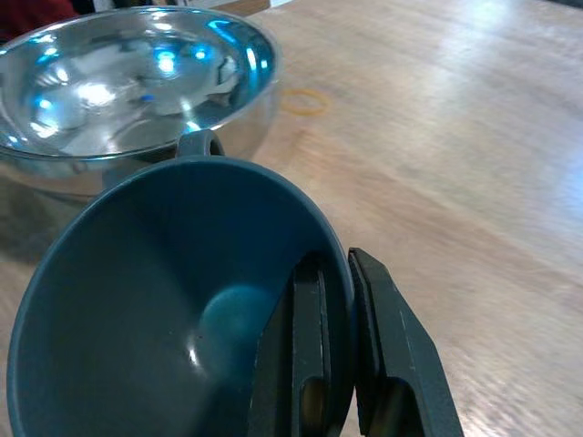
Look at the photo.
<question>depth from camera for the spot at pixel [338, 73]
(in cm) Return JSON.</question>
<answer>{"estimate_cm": 36.3}</answer>
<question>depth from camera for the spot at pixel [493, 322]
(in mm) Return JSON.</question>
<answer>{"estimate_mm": 193}</answer>
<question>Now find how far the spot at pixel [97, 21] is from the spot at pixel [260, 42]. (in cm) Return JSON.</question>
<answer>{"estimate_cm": 10.1}</answer>
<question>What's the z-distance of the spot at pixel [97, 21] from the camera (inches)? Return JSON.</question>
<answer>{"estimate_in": 8.9}</answer>
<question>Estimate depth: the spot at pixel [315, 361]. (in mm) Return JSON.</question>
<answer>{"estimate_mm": 64}</answer>
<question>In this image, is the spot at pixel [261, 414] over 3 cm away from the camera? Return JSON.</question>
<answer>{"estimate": true}</answer>
